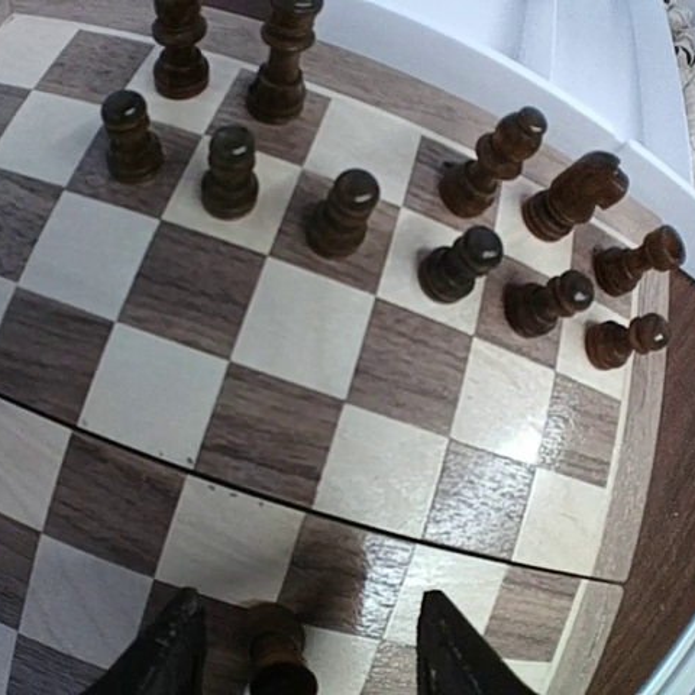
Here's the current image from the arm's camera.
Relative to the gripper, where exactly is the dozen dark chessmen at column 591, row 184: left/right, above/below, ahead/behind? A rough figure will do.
Right 8 cm, then up 8 cm, then forward 6 cm
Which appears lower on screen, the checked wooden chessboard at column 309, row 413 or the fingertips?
The fingertips
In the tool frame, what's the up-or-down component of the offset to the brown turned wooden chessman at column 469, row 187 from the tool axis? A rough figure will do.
Up 8 cm
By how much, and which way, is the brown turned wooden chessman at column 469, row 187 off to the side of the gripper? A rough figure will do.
Right 4 cm
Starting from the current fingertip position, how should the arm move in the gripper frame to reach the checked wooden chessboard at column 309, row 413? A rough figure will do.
Left 0 cm, then up 3 cm, then forward 4 cm
